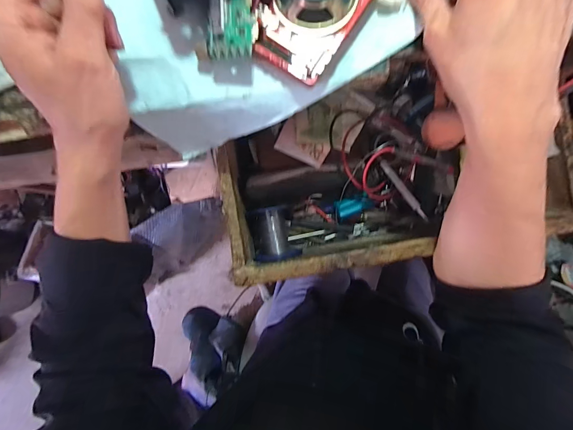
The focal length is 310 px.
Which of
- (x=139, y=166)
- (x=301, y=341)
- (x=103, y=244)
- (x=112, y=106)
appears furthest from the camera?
(x=301, y=341)

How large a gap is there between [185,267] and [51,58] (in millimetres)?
950

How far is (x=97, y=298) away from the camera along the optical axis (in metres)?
0.299

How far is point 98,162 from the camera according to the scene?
0.242 metres

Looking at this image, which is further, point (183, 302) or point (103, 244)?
point (183, 302)

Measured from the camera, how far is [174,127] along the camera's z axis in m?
0.296

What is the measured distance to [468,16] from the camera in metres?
0.205

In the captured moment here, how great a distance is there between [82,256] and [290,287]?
0.367 m

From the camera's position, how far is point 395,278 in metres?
0.652

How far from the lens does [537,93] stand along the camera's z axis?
20.4 centimetres

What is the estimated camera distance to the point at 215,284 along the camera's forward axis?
1.051m

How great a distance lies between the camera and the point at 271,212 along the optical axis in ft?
1.323

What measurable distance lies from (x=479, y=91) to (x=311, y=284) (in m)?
0.416

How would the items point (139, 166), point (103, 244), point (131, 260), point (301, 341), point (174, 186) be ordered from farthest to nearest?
point (174, 186) → point (301, 341) → point (139, 166) → point (131, 260) → point (103, 244)

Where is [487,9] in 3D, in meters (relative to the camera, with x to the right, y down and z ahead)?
(0.124, -0.127, 0.194)

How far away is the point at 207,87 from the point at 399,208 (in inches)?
11.74

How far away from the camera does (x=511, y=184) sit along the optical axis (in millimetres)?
239

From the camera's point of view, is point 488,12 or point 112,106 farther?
point 112,106

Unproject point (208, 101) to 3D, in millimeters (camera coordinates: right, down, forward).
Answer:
(-68, -99, 274)

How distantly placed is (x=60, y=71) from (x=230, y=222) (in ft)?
0.670

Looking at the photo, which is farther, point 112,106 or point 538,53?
point 112,106

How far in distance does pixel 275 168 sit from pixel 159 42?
19.6cm

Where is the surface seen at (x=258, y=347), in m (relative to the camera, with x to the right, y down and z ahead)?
(-0.051, 0.238, 0.565)
